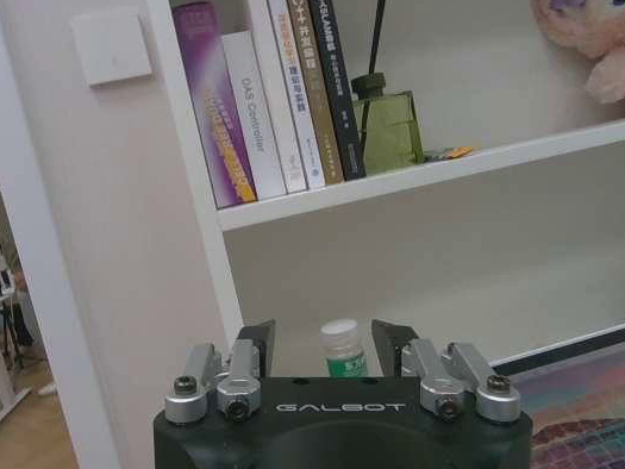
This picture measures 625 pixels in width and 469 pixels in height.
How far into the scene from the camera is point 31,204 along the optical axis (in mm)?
601

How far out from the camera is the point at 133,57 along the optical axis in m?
0.613

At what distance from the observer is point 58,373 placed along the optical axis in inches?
24.80

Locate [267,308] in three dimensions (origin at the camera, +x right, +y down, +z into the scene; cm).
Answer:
(-6.6, 10.7, 67.5)

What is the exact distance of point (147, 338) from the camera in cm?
65.4

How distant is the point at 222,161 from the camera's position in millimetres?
471

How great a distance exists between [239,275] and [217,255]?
0.247 meters

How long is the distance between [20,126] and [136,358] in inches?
13.60

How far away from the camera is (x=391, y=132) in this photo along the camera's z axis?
0.564 m

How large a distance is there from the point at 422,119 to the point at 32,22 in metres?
0.548

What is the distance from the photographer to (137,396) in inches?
25.95

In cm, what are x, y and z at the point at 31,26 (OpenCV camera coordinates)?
(-36.5, -27.0, 59.2)

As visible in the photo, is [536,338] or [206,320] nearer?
[206,320]

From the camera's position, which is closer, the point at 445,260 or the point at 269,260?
the point at 269,260

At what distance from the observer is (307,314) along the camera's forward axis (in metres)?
0.689

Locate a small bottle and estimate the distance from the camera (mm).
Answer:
(339, 346), 473 mm

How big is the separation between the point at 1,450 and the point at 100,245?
249.8 cm
